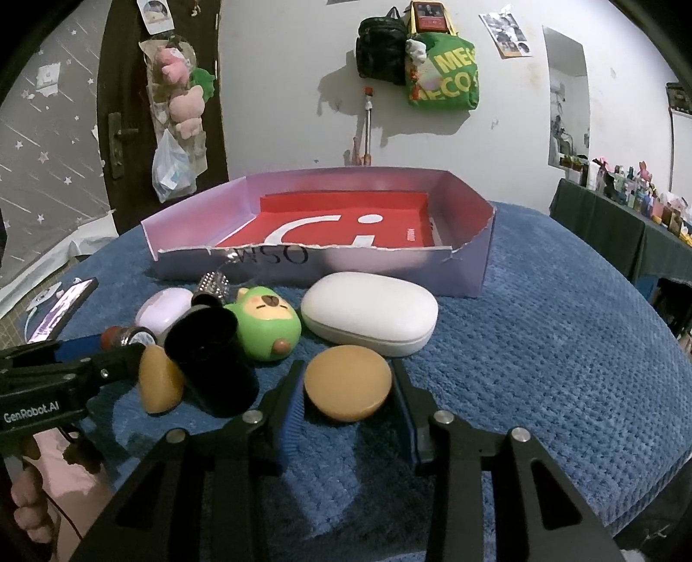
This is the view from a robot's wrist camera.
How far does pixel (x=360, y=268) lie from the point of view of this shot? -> I'd say 181 millimeters.
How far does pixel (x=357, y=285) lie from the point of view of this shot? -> I'd say 160 millimeters.
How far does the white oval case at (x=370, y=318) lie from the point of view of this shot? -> I'd say 138 millimeters.
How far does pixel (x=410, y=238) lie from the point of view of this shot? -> I'd say 274 millimeters.
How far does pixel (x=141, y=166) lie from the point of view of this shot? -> I'd say 681 millimeters.
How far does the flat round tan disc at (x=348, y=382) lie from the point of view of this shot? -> I'd say 110 millimeters.
